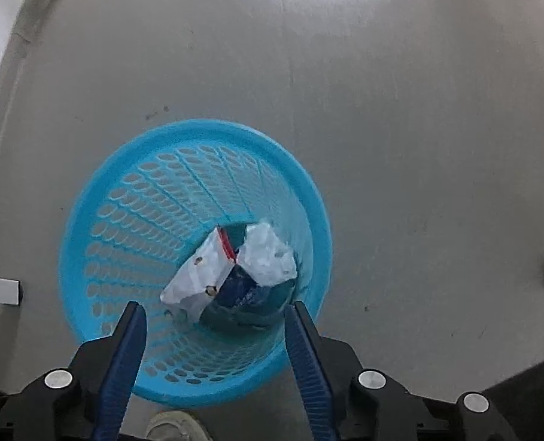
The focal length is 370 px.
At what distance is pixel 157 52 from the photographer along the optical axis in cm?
68.1

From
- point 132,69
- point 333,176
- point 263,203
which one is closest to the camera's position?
point 263,203

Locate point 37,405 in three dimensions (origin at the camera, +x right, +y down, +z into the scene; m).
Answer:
(-0.048, 0.040, 0.059)

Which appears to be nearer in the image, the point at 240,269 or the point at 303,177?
the point at 303,177

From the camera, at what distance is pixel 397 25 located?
614 mm

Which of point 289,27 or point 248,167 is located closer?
point 248,167

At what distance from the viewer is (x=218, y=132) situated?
34.0 centimetres

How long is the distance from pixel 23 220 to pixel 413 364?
2.510 ft

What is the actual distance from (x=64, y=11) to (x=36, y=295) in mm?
773

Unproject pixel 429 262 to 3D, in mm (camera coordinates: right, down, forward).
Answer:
(236, 60, 511)

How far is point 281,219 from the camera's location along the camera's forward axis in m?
0.467

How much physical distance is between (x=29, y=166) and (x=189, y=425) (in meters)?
0.621

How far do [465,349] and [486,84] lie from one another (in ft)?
1.489

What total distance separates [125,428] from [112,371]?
0.560 m

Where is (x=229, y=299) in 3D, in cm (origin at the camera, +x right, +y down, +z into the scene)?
(-5.3, 10.2, 46.5)

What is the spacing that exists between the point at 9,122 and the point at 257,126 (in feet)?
2.057

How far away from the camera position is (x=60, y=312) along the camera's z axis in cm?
57.3

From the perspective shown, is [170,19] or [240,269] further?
[170,19]

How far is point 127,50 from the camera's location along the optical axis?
698mm

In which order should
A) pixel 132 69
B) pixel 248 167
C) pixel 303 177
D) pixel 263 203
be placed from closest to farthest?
pixel 303 177
pixel 248 167
pixel 263 203
pixel 132 69

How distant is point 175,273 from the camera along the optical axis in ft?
1.750

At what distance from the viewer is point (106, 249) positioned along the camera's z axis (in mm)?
386

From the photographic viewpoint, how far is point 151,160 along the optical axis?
0.371 metres
